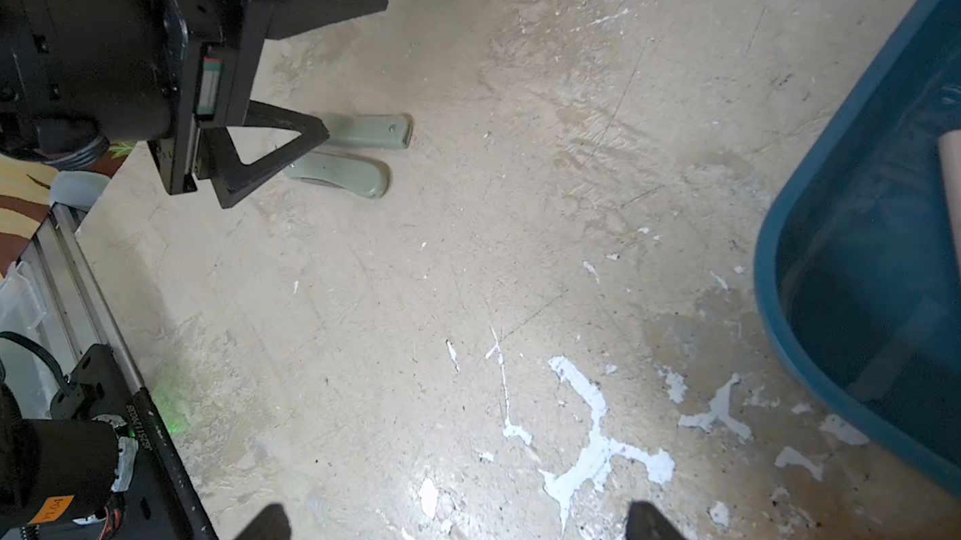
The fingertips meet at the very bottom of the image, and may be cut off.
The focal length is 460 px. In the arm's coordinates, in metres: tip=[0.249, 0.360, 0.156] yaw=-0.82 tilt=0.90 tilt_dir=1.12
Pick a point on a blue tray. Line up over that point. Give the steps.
Blue tray: pixel (825, 303)
Spot straight below the gripper: (577, 488)
Offset right in the image: about 0.111 m
Offset up in the image: about 0.072 m
Image right, in the arm's axes = (cos(yaw), sin(yaw)) = (cos(-0.82), sin(-0.82)) = (0.682, -0.731)
Image up, in the arm's axes = (-sin(yaw), cos(yaw)) = (0.731, 0.682)
Move = offset right * image right + offset up * image up = 0.111 * (0.682, -0.731) + 0.072 * (0.731, 0.682) = (0.128, -0.032) m
Goal = tip + move = (0.249, 0.360) + (0.128, -0.032) = (0.377, 0.328) m
Length of the move = sqrt(0.128^2 + (-0.032)^2) = 0.132 m
Already lined up (within 0.02 m)? 0.132 >= 0.02, so no
